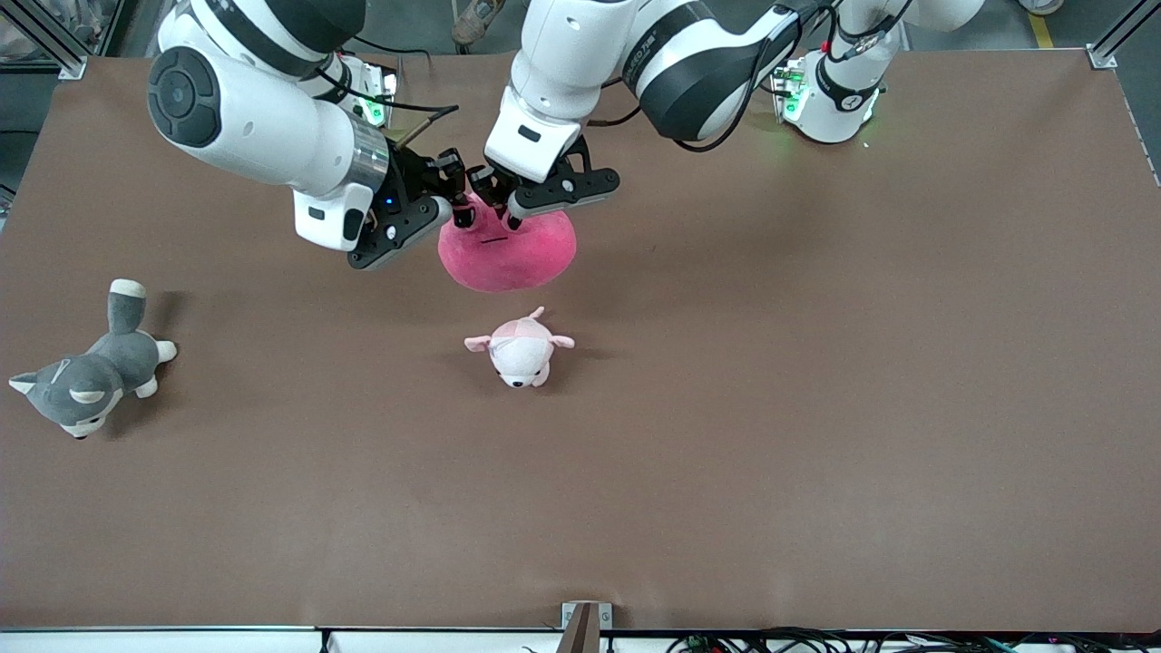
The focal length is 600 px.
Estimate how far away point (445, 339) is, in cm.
113.9
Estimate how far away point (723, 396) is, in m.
1.083
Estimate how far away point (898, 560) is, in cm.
98.7
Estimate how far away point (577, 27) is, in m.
0.462
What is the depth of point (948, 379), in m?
1.091
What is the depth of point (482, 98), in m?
1.334
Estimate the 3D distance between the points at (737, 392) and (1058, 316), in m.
0.641
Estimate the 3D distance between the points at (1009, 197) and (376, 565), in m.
1.409
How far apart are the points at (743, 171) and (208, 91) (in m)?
1.047
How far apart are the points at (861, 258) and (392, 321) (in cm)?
92.7
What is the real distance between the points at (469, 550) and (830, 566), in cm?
59.9
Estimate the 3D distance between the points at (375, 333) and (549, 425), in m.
0.382
